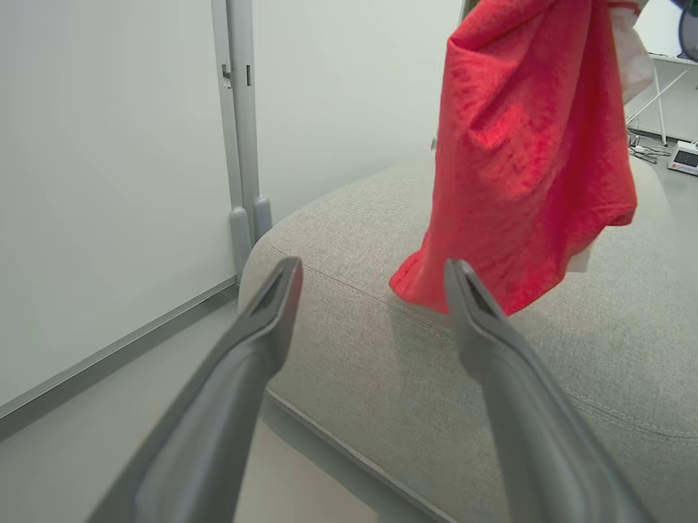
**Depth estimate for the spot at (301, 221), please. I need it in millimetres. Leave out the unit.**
487

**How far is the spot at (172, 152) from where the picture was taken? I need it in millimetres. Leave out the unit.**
587

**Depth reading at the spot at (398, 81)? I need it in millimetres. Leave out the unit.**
1085

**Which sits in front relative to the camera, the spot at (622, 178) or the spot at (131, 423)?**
spot at (622, 178)

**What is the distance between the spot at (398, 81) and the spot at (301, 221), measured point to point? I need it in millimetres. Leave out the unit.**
818

